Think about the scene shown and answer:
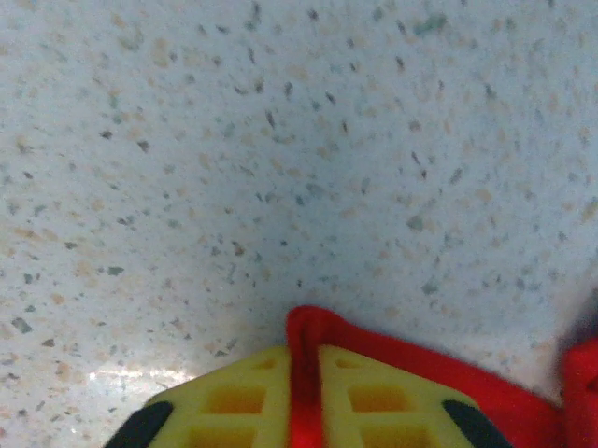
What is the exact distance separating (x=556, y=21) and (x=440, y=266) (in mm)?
60

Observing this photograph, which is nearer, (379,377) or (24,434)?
(379,377)

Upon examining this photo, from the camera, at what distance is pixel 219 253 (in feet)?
0.29

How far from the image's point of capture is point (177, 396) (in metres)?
0.07

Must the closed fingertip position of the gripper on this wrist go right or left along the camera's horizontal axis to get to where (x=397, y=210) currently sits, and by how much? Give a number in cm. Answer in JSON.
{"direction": "right", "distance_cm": 2.2}

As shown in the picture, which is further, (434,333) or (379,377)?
(434,333)

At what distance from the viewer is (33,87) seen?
79mm

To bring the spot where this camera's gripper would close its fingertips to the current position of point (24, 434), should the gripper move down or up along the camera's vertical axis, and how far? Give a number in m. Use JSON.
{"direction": "down", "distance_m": 0.020}

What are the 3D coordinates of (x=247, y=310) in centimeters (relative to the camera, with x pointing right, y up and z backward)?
(-1.3, -2.0, -9.1)

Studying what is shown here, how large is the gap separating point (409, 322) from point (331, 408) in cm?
3.9

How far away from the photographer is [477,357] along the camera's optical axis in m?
0.10

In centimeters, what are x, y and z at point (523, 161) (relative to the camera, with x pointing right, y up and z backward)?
(5.3, 1.6, -8.6)

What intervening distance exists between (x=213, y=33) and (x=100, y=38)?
0.02 meters

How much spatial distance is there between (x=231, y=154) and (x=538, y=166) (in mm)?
72

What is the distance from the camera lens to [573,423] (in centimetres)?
9.5

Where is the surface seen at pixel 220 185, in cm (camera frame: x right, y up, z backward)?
(-1.8, 1.0, -8.4)

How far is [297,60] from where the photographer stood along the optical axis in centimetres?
8.0

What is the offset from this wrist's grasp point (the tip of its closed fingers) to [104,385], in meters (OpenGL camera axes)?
(-0.052, -0.006, -0.001)

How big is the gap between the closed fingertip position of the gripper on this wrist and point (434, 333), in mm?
34

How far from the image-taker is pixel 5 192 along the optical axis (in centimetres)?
8.3

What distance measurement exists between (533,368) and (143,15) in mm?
128

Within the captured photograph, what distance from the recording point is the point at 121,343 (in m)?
0.09

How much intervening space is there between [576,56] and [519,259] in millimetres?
48

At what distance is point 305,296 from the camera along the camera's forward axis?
0.09 m
